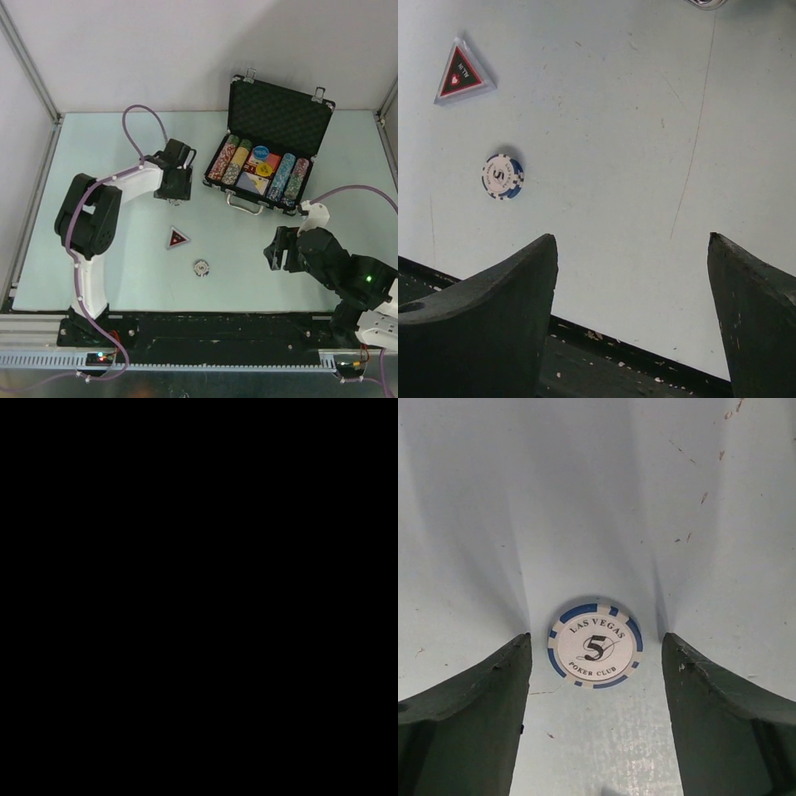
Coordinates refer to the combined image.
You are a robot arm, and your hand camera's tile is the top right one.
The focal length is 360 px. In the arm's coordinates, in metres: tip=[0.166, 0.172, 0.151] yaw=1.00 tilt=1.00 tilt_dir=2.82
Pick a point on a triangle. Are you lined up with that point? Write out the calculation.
Triangle: pixel (461, 75)
Going straight down, the gripper lands at: (697, 233)
Offset right in the image ≈ -0.229 m
Offset up in the image ≈ 0.155 m
Image right, in the arm's axes = (cos(yaw), sin(yaw)) = (cos(1.00), sin(1.00)) = (0.540, 0.841)
Image up, in the arm's axes = (-sin(yaw), cos(yaw)) = (-0.841, 0.540)
Move = offset right × image right + offset up × image up = -0.229 × (0.540, 0.841) + 0.155 × (-0.841, 0.540) = (-0.254, -0.109) m
Goal = tip + move = (0.166, 0.172) + (-0.254, -0.109) = (-0.088, 0.063) m
Distance to move = √((-0.254)² + (-0.109)²) = 0.276 m
Lined up (within 0.02 m)? 0.276 ≥ 0.02, so no
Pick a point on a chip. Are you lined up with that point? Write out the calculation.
Chip: pixel (502, 176)
Going straight down, the gripper lands at: (697, 233)
Offset right in the image ≈ -0.179 m
Offset up in the image ≈ 0.053 m
Image right, in the arm's axes = (cos(yaw), sin(yaw)) = (cos(1.00), sin(1.00)) = (0.540, 0.841)
Image up, in the arm's axes = (-sin(yaw), cos(yaw)) = (-0.841, 0.540)
Move = offset right × image right + offset up × image up = -0.179 × (0.540, 0.841) + 0.053 × (-0.841, 0.540) = (-0.141, -0.122) m
Goal = tip + move = (0.166, 0.172) + (-0.141, -0.122) = (0.025, 0.050) m
Distance to move = √((-0.141)² + (-0.122)²) = 0.186 m
Lined up (within 0.02 m)? 0.186 ≥ 0.02, so no
